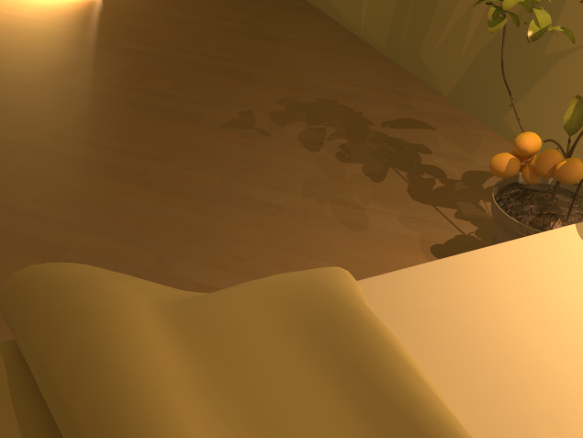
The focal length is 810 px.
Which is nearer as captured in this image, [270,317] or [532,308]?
[270,317]

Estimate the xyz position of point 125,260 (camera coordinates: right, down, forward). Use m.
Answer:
(-0.39, 0.10, 1.92)

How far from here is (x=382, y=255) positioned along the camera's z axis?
6.57 ft

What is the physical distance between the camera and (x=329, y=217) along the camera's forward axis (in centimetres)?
213

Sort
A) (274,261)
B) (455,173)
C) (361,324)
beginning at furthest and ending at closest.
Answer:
(455,173) → (274,261) → (361,324)

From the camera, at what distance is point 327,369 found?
3.43 ft

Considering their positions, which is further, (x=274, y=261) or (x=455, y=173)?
(x=455, y=173)

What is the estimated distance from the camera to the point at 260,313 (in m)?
1.14

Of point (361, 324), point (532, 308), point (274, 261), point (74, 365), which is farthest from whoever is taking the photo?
point (274, 261)

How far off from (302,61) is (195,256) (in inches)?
50.4

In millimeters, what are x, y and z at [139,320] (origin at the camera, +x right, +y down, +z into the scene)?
(-195, 129, 1053)

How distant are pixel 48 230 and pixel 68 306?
1.02 m

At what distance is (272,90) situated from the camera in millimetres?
2773

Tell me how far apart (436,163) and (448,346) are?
132 centimetres

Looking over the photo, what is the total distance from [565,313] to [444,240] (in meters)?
0.84

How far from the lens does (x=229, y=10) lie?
3423mm

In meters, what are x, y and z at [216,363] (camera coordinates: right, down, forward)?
(-0.10, 0.18, 1.05)

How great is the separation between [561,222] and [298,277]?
31.0 inches

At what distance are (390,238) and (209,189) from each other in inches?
20.0

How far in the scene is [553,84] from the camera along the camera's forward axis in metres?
2.34

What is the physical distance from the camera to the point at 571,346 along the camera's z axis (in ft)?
3.87

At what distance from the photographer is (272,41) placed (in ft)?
10.3

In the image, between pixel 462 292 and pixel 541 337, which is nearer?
pixel 541 337
